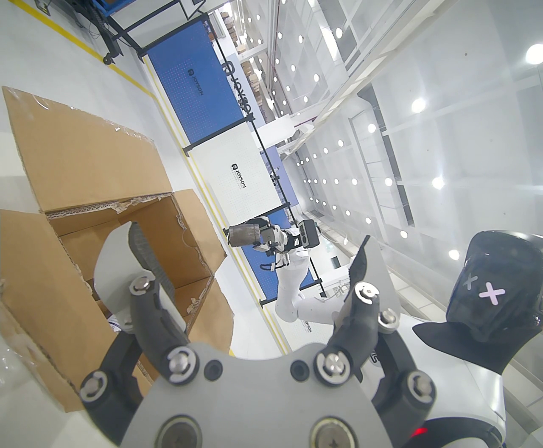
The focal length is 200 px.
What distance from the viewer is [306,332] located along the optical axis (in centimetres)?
366.7

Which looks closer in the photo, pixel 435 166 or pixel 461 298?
pixel 461 298

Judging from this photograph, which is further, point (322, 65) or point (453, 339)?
point (322, 65)

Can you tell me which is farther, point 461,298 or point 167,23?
point 167,23

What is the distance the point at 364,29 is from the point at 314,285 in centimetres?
507.6

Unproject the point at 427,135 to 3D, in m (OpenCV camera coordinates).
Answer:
(3.374, -1.862, 3.880)

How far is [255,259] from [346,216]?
5141 millimetres

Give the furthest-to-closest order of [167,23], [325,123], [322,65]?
[325,123], [322,65], [167,23]

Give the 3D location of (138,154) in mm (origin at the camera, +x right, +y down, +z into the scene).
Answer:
(-219, -133, 358)

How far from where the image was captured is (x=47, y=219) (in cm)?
18.1

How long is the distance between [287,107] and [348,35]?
10.225 ft

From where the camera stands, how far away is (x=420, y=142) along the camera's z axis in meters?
4.06

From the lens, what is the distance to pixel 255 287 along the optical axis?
360.3 centimetres

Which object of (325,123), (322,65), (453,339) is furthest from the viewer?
(325,123)

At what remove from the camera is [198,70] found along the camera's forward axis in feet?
9.20

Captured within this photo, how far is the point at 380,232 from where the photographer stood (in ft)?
20.13

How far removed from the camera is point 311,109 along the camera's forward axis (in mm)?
5792

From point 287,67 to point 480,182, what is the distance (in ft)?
20.49

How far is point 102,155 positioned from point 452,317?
705 mm

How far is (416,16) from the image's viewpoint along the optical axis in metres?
2.88

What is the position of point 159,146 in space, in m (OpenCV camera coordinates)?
(-1.201, -0.979, 2.395)

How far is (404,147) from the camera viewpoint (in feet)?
14.52

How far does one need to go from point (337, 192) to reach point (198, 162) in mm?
5537
